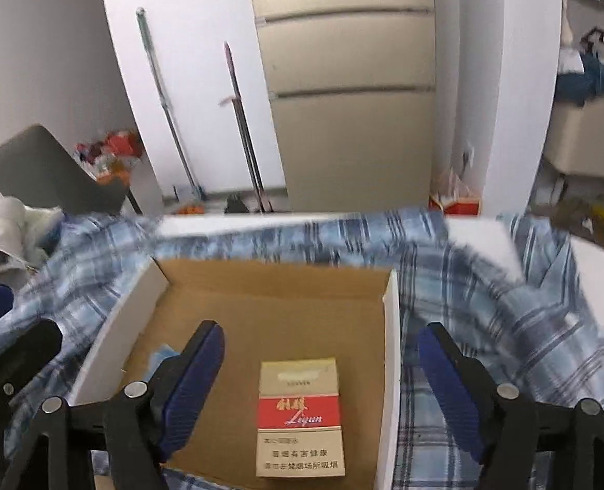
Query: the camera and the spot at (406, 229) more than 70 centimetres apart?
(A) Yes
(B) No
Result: (B)
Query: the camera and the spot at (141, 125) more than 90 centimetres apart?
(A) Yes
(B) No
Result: (A)
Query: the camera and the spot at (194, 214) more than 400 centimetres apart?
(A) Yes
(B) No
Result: (B)
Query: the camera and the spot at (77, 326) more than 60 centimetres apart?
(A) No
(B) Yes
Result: (A)
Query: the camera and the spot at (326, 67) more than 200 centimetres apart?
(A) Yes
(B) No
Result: (B)
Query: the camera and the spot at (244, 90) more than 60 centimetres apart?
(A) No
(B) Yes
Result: (B)
